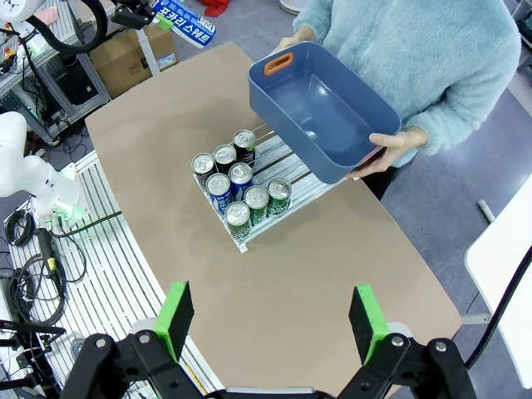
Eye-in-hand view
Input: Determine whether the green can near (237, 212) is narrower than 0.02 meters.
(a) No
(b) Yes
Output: (a)
